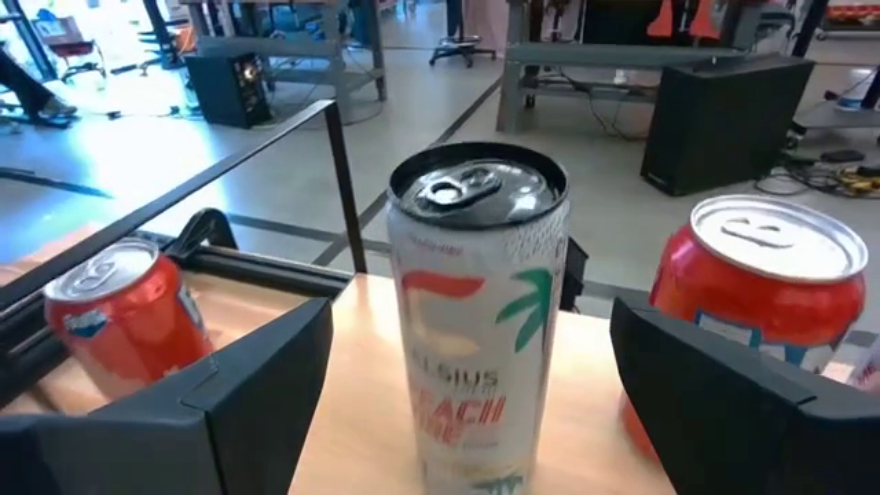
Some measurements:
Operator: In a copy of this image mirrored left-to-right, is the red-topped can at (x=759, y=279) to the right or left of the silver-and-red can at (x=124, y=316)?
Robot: Left
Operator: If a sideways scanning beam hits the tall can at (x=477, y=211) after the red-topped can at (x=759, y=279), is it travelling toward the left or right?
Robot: Left
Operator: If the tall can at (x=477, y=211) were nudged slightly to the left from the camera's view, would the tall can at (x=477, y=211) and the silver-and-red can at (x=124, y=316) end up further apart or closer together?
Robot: Closer together
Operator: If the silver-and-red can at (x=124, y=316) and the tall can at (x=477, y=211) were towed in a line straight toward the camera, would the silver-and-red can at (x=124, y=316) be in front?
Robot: No
